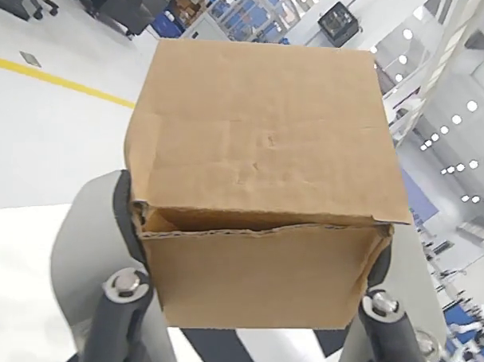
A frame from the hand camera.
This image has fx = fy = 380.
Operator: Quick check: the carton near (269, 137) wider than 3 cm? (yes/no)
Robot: yes
